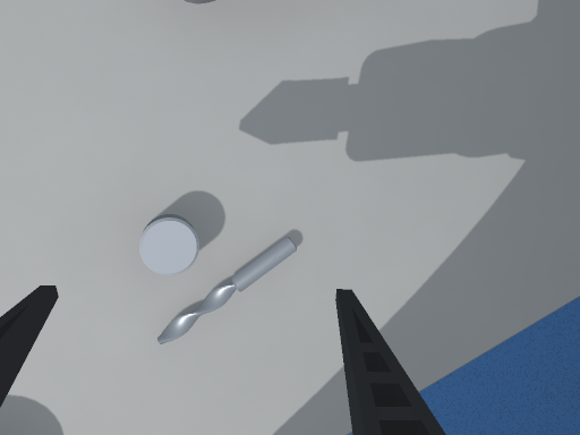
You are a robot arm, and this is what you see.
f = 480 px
The gripper's remaining advance to be level with the cylinder is 8.4 centimeters.
The arm's lateral step to align the jaws with the cylinder is 3.0 centimeters left.
Taken left-right from the claw, the point at [87, 90] is located 7.2 centimeters left.
The distance separating the drill bit from the fingertips is 11.7 centimeters.
